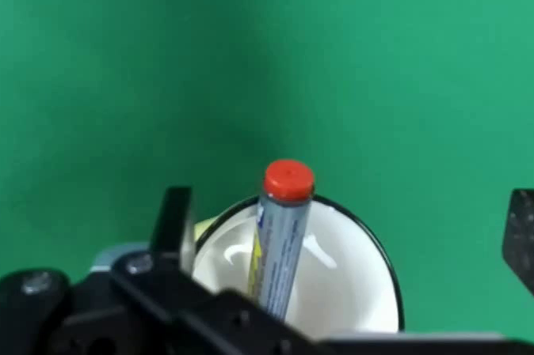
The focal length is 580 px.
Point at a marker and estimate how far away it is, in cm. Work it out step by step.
Position in the image: (283, 241)
Opposite edges: (255, 233), (302, 243)
Apparent size = √((302 − 255)² + (243 − 233)²) = 48 px
Actual size ≈ 1.7 cm
Distance = focal length × actual size ÷ apparent size = 580 × 1.7 ÷ 48 = 20.5 cm
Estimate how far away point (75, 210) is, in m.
0.267
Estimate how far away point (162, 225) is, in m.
0.133
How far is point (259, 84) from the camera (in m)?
0.317
